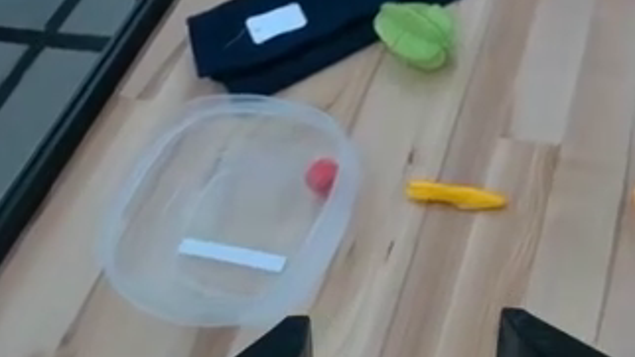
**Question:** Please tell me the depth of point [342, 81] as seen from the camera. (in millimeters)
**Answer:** 540 millimeters

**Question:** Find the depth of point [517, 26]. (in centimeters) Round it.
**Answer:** 52 centimeters

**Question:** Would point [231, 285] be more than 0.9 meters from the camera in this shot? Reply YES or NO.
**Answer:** NO

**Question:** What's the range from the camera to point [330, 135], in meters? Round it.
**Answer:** 0.46 meters

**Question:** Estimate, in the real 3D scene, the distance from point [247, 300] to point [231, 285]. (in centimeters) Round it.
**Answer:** 2 centimeters

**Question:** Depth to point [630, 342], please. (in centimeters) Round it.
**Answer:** 35 centimeters

